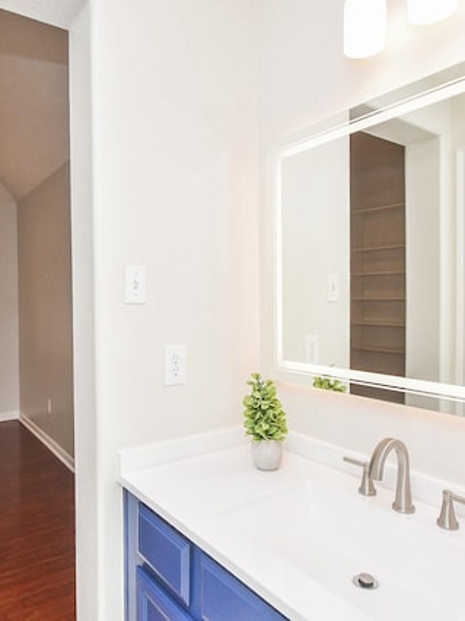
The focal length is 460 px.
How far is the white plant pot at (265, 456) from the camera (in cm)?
135.4
